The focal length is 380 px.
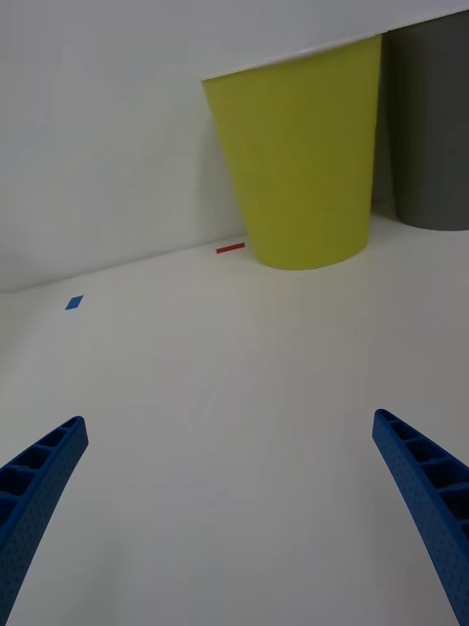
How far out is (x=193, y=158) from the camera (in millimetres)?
566

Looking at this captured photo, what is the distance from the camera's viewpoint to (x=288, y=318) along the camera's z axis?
0.404 m

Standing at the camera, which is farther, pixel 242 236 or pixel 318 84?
pixel 242 236

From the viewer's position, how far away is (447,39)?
1.198 feet

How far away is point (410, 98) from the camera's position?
0.424m

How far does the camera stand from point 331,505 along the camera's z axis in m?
0.220

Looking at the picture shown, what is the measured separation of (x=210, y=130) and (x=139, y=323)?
296mm

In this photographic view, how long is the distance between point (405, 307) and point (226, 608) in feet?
0.965

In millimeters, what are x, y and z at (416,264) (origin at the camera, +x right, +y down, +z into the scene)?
(208, -57, 433)

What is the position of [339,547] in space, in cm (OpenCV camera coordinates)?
(5.6, 12.1, 19.9)

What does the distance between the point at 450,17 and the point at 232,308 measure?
0.349 meters

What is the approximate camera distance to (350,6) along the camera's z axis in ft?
1.584

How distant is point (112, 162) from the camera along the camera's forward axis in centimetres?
56.2

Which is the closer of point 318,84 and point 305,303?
point 318,84

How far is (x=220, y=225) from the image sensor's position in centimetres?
62.2

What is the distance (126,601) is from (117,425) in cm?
14.2

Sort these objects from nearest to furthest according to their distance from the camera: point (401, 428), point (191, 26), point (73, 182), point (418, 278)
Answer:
point (401, 428)
point (418, 278)
point (191, 26)
point (73, 182)

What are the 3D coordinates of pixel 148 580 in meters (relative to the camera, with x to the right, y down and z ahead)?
(-0.046, 0.144, 0.207)

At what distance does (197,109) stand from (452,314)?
0.421 metres

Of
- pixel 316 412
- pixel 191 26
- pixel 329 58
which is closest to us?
pixel 316 412

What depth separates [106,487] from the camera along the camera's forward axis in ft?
0.883

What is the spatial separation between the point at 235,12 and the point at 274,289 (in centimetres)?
35.2

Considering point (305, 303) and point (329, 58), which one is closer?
point (329, 58)
